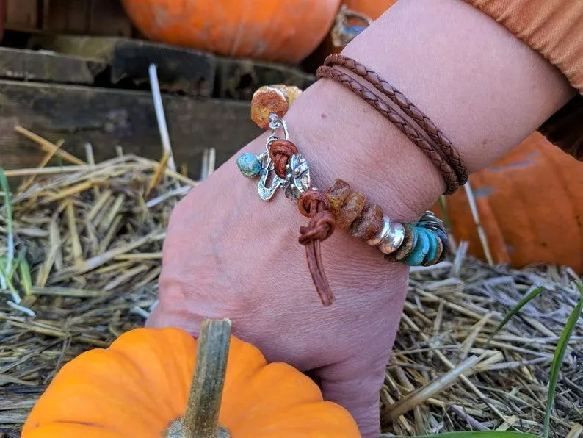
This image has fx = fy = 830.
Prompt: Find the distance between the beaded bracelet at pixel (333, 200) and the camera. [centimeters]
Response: Its depth is about 26.7 cm.

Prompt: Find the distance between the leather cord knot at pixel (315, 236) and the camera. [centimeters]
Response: Its depth is about 24.1 cm.

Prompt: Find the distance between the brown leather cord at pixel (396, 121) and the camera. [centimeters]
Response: Its depth is about 26.7 cm.

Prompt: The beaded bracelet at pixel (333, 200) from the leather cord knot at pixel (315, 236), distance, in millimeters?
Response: That's roughly 29 mm.

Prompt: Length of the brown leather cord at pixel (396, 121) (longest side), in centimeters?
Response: I'd guess 5.8 cm.

